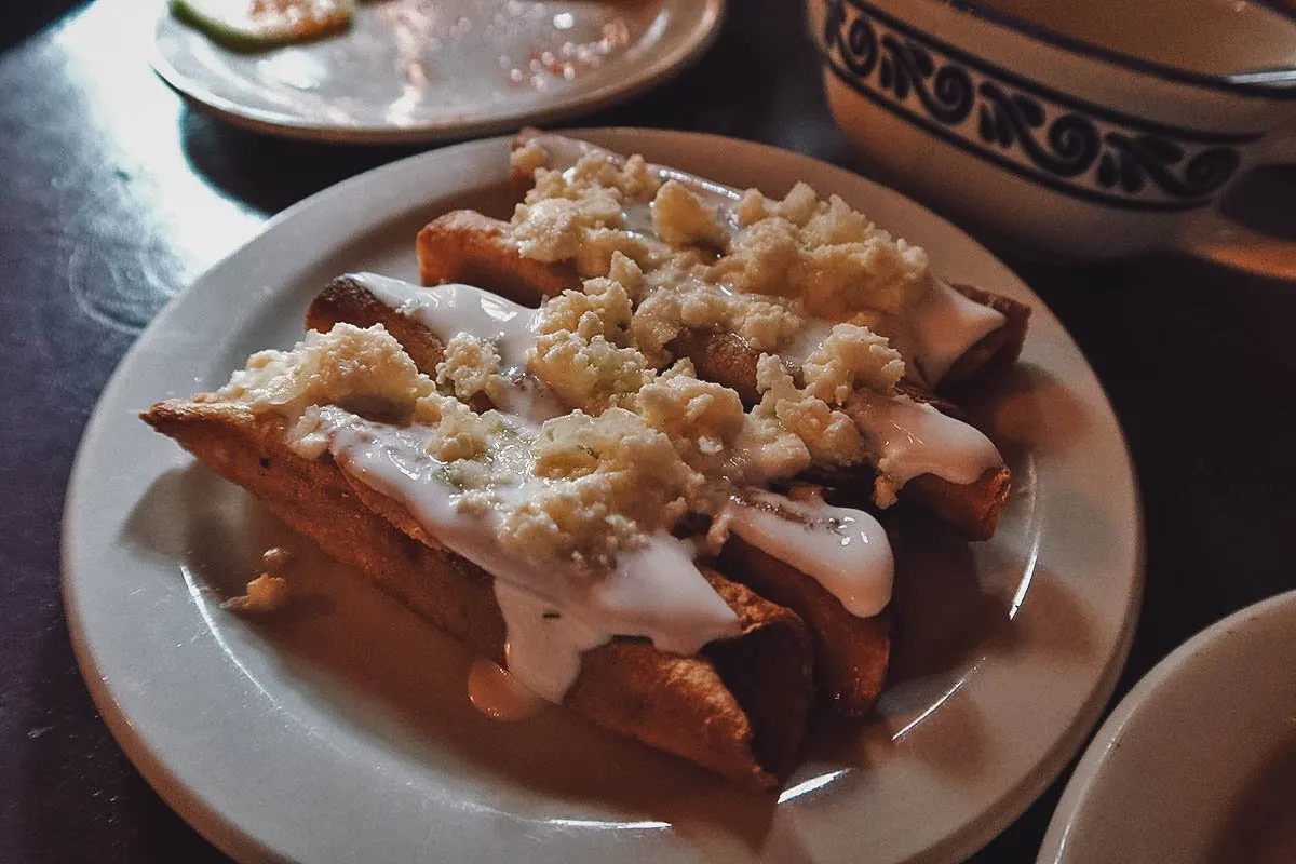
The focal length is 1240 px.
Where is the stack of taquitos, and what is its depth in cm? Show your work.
Location: (617, 673)
Edge pixels: (157, 407), (882, 653)
Size in the image = √((882 - 157)² + (653 - 407)²) = 766 px
Actual size ≈ 15.5 cm
Depth = focal length · actual size / size in the image = 1240 · 15.5 / 766 = 25.1 cm
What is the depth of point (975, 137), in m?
0.330
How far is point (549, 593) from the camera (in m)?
0.234
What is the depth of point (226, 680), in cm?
23.7
